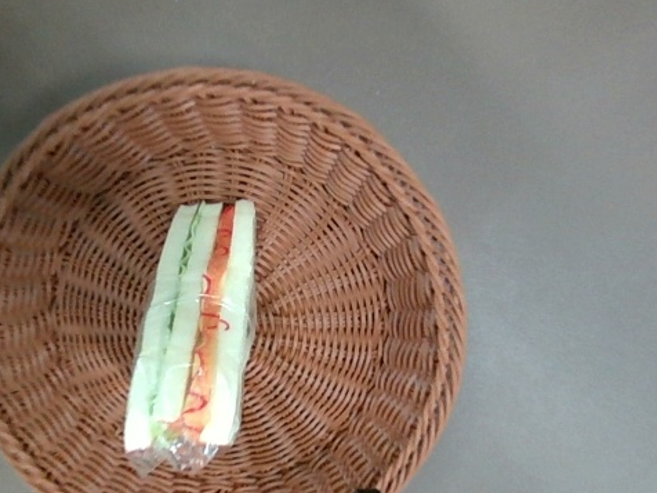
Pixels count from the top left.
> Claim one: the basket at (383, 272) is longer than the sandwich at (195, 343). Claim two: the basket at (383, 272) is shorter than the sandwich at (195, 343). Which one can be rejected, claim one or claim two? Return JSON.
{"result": "claim two"}
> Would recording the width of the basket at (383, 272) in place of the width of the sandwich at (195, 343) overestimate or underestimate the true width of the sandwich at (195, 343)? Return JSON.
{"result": "overestimate"}
